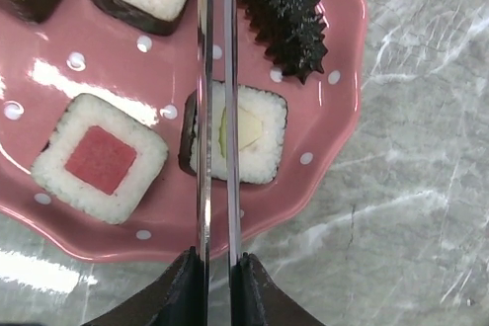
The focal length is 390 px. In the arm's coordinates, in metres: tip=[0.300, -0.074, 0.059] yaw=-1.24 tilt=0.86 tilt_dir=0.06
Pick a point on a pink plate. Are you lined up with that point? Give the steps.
Pink plate: pixel (2, 77)
Going straight down, the gripper lands at: (200, 245)
Gap right in the picture ≈ -0.084 m
Gap up in the picture ≈ 0.072 m
Picture right, in the arm's axes = (cos(yaw), sin(yaw)) = (cos(-1.24), sin(-1.24)) = (0.325, -0.946)
Picture up, in the arm's axes = (-sin(yaw), cos(yaw)) = (0.946, 0.325)
Move = gap right × picture right + gap up × picture up = -0.084 × (0.325, -0.946) + 0.072 × (0.946, 0.325) = (0.041, 0.103) m
Target = tip + move = (0.300, -0.074) + (0.041, 0.103) = (0.341, 0.029) m
Length of the move = √(0.041² + 0.103²) = 0.111 m
Lined up (within 0.02 m)? 0.111 ≥ 0.02, so no
